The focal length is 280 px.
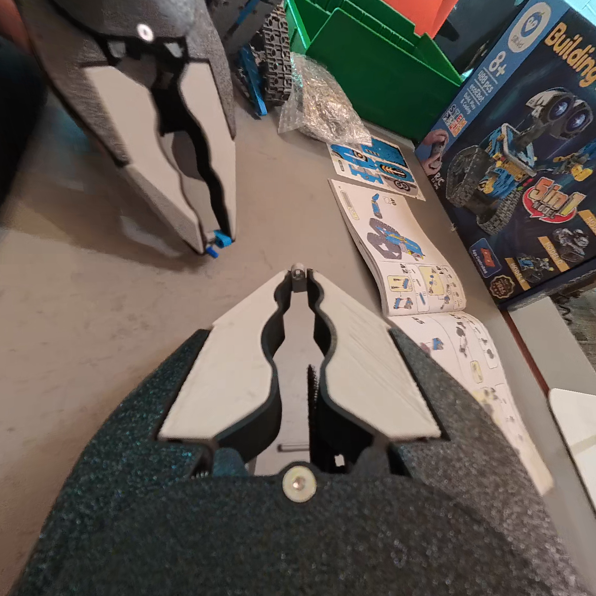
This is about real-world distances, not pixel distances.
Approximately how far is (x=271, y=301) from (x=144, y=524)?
73 millimetres

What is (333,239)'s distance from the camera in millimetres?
299

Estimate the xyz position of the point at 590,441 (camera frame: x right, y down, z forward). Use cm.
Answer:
(33.6, 16.4, 31.7)

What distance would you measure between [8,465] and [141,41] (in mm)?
207

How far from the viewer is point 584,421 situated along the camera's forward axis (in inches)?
13.08

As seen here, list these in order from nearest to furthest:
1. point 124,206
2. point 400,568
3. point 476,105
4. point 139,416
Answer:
point 400,568, point 139,416, point 124,206, point 476,105

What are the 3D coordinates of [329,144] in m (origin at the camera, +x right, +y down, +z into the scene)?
(0.044, -0.211, 0.393)

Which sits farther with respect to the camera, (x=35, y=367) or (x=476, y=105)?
(x=476, y=105)

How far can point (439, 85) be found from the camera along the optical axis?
0.45 meters

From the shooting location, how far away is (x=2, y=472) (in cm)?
12.4

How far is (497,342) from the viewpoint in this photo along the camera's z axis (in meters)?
0.34

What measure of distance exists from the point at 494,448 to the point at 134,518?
0.07 meters

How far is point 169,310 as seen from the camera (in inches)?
7.43

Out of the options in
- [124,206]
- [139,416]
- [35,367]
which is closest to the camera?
[139,416]

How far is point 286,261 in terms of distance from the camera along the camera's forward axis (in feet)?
0.84

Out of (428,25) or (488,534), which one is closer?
(488,534)

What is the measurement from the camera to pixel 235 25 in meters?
0.28

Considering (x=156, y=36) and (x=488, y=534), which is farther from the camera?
(x=156, y=36)

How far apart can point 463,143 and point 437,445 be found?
19.72 inches

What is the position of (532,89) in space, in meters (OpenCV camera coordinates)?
(0.283, -0.251, 0.341)

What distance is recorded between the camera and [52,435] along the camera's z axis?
0.446 feet

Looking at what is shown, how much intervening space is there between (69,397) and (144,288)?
7.3 centimetres

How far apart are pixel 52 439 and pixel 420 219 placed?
435mm
